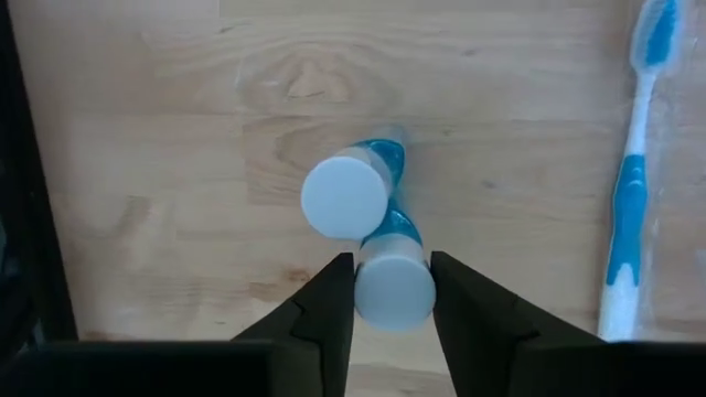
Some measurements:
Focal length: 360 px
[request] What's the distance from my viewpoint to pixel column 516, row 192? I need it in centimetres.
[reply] 16.9 centimetres
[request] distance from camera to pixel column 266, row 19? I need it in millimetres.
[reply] 166 millimetres
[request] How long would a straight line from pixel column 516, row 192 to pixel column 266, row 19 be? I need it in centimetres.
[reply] 14.3 centimetres
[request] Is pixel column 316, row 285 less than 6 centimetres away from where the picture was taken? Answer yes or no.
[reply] No
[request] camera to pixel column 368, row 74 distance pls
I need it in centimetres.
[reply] 16.6 centimetres
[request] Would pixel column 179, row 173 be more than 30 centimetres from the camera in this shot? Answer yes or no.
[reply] No
